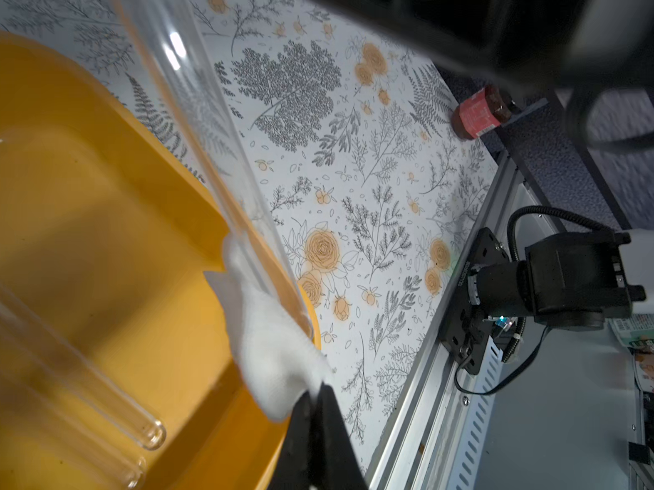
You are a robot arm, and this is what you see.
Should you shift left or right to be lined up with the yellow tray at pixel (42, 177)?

Left

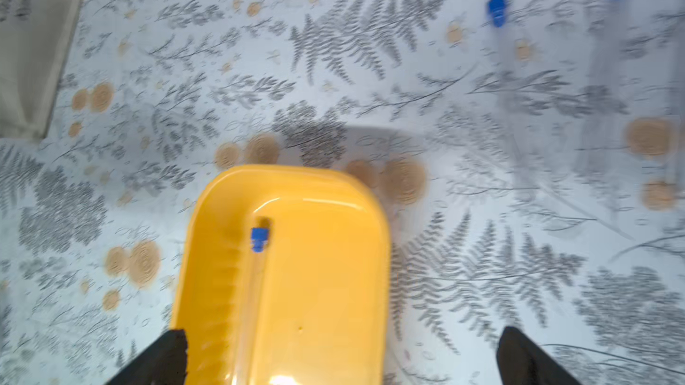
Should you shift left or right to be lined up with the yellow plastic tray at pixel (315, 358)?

Left

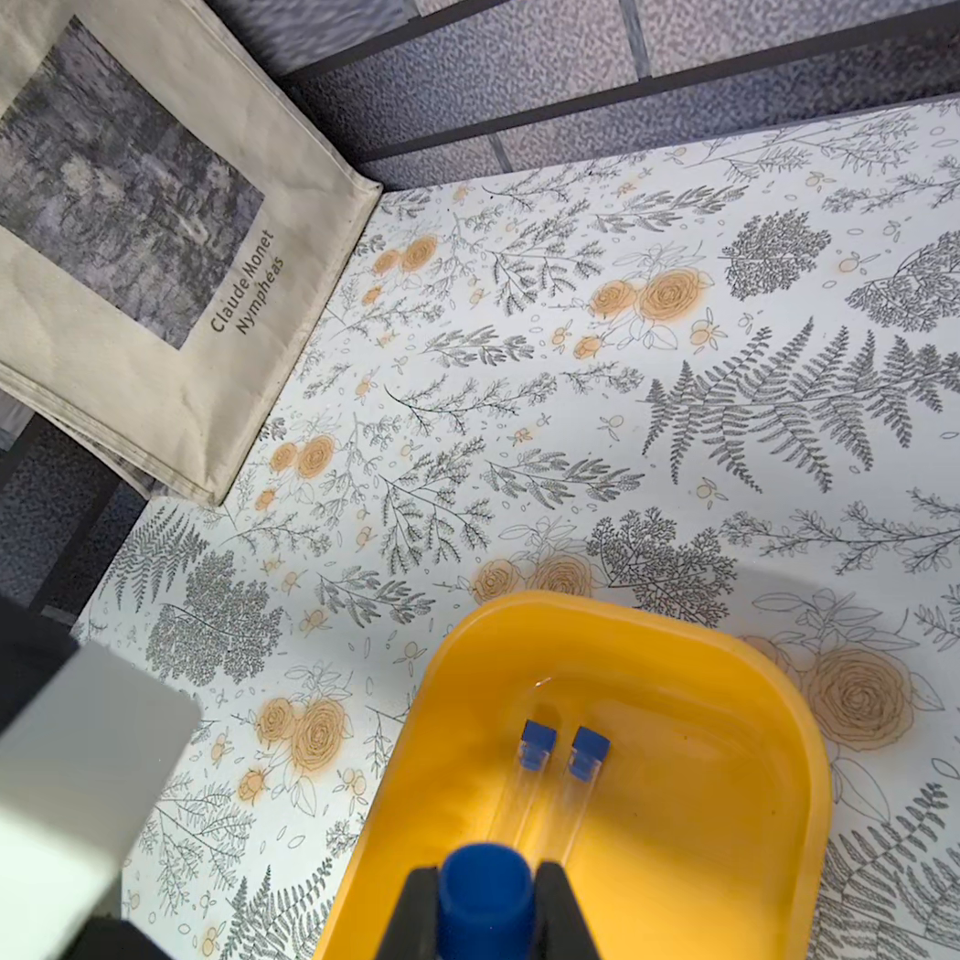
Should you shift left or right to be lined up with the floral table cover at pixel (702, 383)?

Right

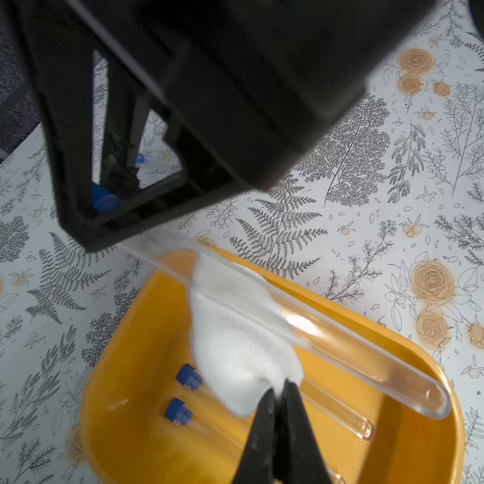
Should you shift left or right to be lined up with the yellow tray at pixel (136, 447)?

Left

